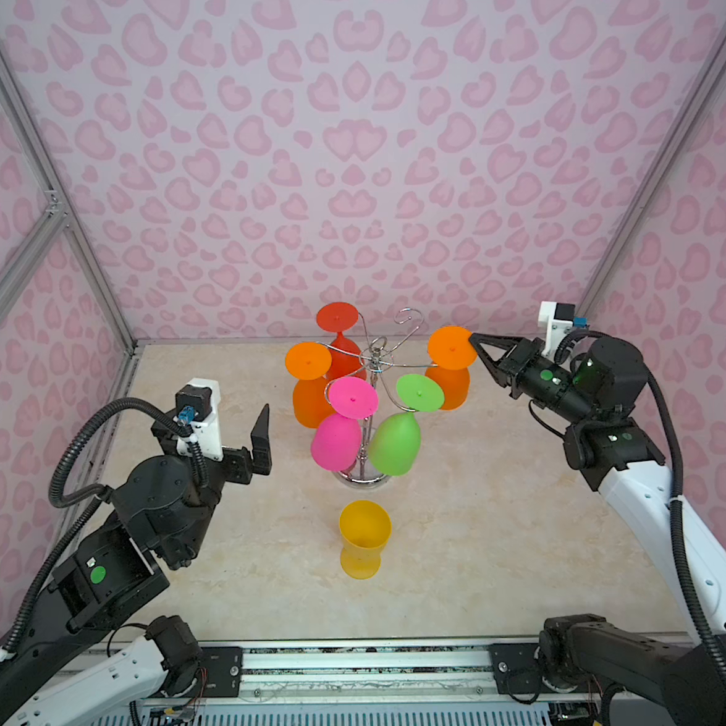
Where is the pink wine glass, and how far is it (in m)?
(336, 443), 0.767 m
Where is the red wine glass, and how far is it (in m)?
(338, 317), 0.815 m
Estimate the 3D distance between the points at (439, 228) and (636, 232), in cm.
41.6
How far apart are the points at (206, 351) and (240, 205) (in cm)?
40.2
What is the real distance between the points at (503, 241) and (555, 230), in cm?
11.1
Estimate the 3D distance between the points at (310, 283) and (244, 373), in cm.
27.7
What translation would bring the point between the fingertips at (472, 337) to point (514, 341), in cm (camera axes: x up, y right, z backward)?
-1.0, 4.6, 4.7
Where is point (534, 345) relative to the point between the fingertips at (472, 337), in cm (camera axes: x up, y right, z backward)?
-1.9, 5.6, 8.9
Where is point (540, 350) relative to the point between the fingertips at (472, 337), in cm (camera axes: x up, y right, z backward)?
-2.4, 6.6, 8.3
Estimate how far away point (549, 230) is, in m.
1.027
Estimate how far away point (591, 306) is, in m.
1.165
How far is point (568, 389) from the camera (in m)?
0.606
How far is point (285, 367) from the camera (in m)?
0.739
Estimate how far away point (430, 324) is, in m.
1.243
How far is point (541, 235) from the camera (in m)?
1.039
